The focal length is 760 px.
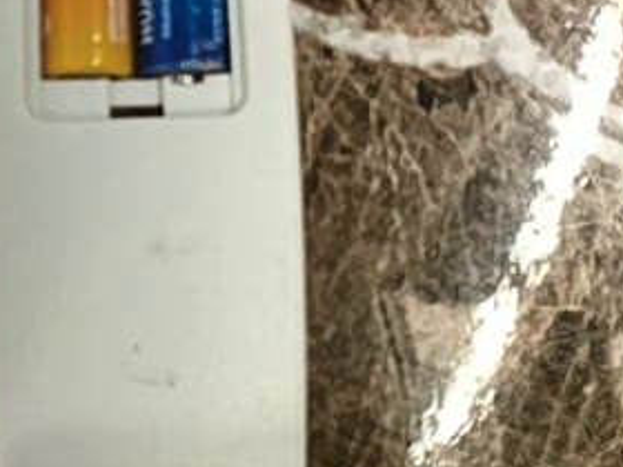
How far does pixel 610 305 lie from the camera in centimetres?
10.8

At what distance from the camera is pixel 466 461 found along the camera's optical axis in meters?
0.107

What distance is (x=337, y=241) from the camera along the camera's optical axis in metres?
0.103

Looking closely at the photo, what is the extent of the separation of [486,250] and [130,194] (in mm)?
51

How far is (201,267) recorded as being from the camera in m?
0.080

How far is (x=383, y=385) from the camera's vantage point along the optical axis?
105mm

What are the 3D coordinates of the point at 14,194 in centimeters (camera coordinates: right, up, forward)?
(-3.1, 0.4, 7.6)

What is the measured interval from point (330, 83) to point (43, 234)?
45 millimetres

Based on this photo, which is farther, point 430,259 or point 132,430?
point 430,259

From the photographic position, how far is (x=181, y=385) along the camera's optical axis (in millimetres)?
80

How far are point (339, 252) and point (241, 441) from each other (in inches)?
1.23

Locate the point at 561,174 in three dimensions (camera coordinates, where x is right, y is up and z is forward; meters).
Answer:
(0.036, 0.008, 0.106)

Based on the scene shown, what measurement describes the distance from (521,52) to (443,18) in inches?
0.49

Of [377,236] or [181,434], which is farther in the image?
[377,236]

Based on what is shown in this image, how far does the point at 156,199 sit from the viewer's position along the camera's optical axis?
7.9cm

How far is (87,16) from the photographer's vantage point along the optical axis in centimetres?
7.8

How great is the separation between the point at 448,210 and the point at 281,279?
0.032 metres

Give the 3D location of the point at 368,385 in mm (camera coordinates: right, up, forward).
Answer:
(8, -21, 104)

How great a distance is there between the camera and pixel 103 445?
0.257 feet

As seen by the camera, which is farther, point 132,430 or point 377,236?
point 377,236
